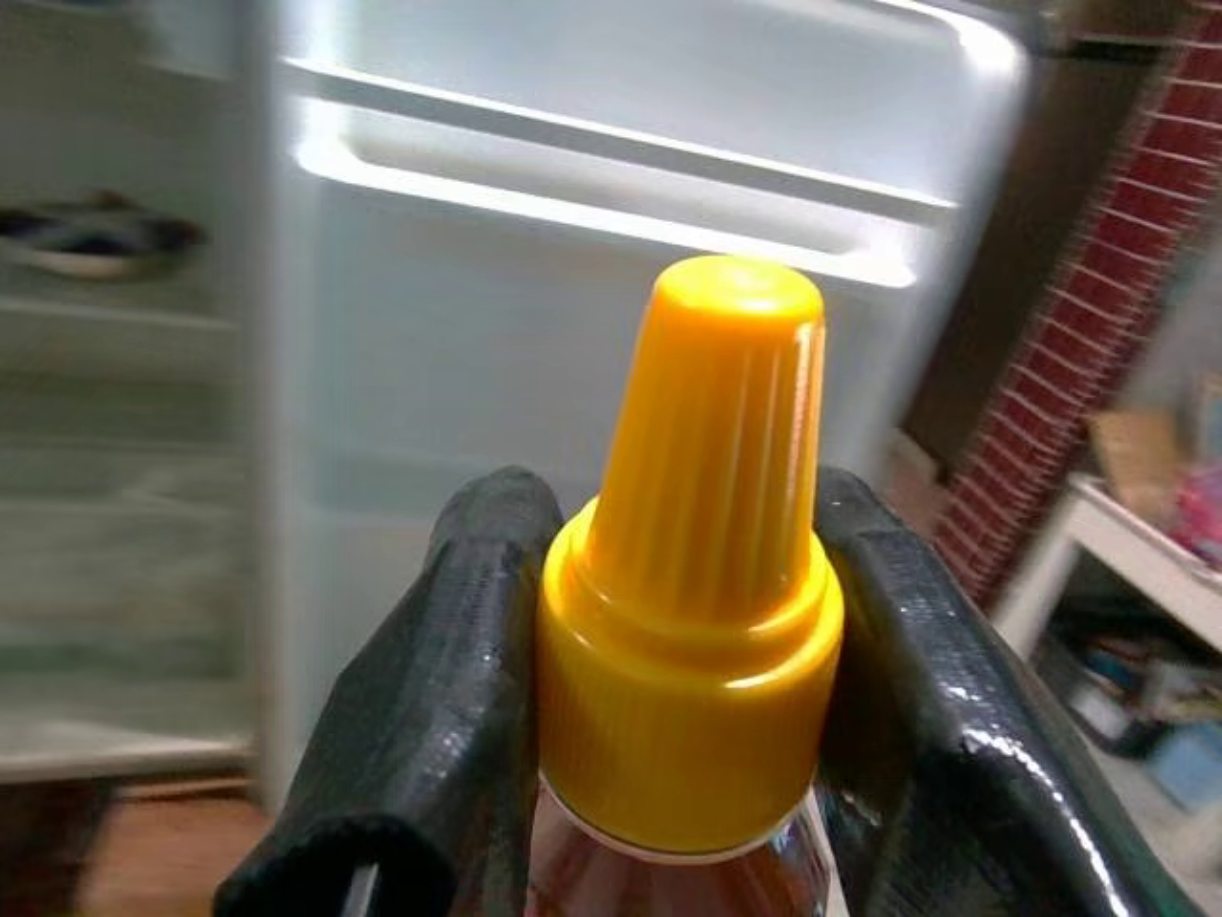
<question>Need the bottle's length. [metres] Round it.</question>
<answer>0.06 m</answer>
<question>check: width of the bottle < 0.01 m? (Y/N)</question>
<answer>N</answer>
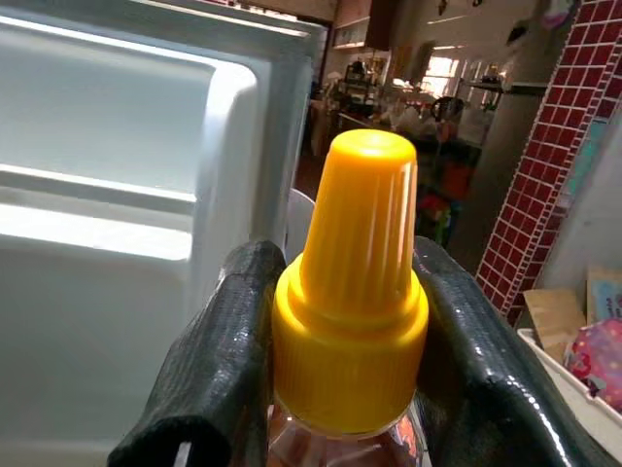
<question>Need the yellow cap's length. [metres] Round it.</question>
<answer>0.05 m</answer>
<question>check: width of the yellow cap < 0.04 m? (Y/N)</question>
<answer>Y</answer>
